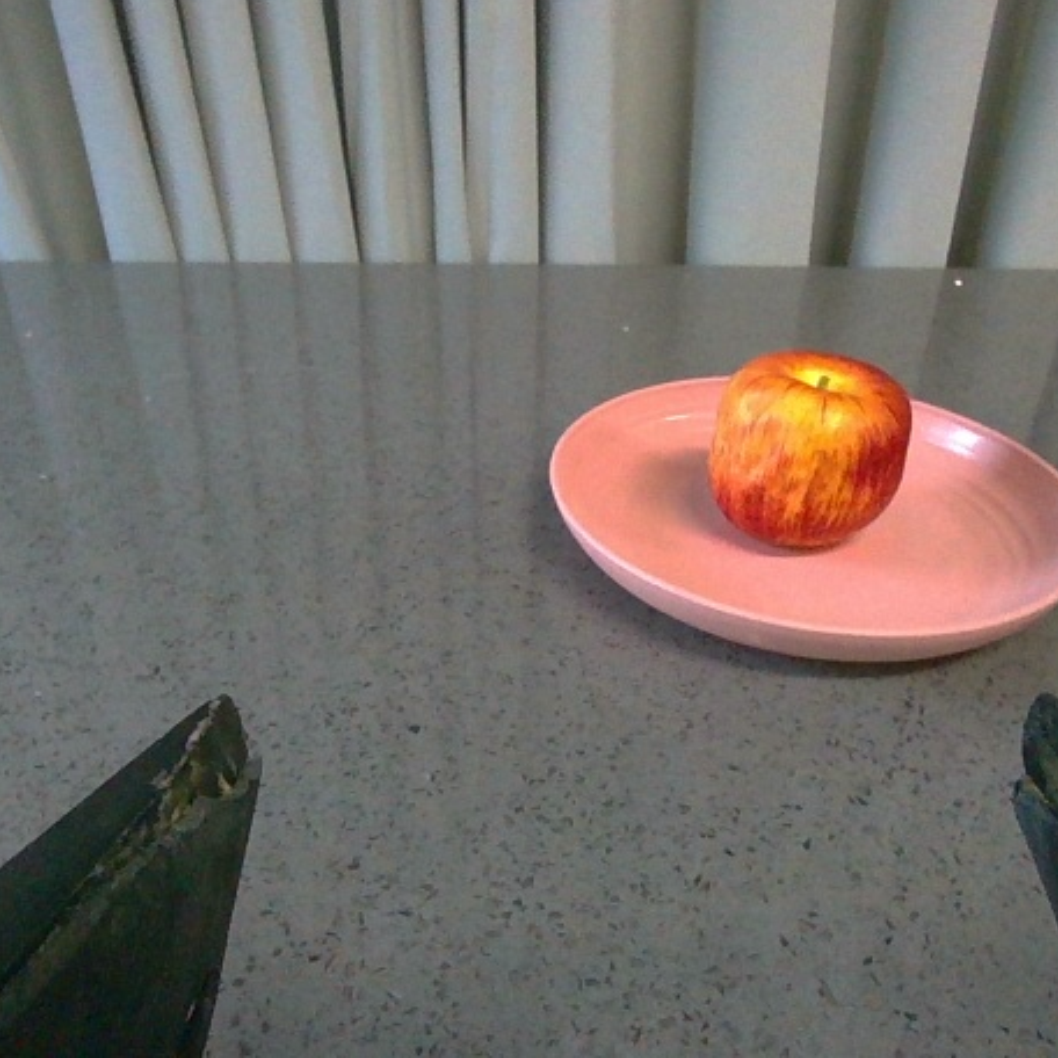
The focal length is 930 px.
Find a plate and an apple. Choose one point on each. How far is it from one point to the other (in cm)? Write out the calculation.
Plate: pixel (982, 541), depth ≈ 34.6 cm
Apple: pixel (806, 460), depth ≈ 30.7 cm
Difference in the image plane ≈ 8.3 cm
Depth difference = 34.6 − 30.7 = 3.9 cm
Straight-line distance = √(difference in the image plane² + depth difference²) = √(8.3² + 3.9²) = 9.2 cm
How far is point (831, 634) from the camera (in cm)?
26.6
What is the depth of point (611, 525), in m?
0.350
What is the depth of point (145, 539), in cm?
35.9
